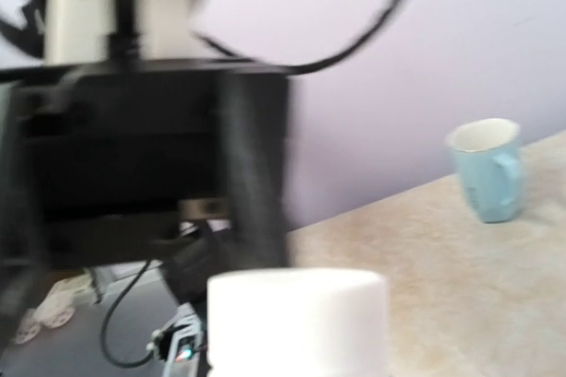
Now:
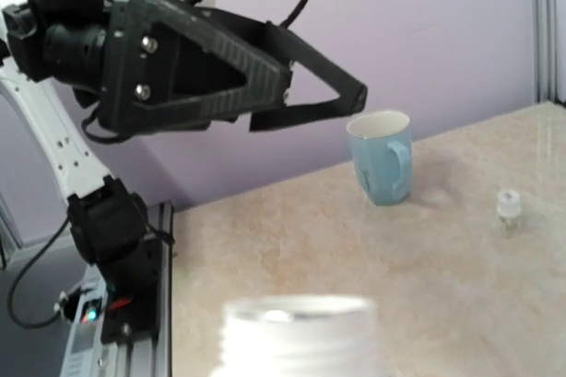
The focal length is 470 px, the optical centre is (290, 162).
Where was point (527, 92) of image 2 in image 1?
out of view
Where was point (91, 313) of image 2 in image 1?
[185, 352]
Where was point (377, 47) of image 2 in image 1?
[472, 47]
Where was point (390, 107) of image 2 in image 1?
[491, 111]
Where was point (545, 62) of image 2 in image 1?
out of view
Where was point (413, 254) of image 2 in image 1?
[529, 281]
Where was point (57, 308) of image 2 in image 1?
[150, 348]
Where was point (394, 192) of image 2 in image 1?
[504, 209]
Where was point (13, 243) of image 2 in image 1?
[107, 277]
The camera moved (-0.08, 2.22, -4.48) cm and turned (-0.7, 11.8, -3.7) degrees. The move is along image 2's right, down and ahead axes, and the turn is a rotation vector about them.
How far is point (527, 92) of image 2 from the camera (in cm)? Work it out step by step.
Match in image 1: out of view, so can't triangulate
Depth by eye ≈ 87.0 cm
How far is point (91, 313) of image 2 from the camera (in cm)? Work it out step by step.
Match in image 1: (185, 352)
Lens distortion: too large to triangulate
Depth by eye ≈ 56.0 cm
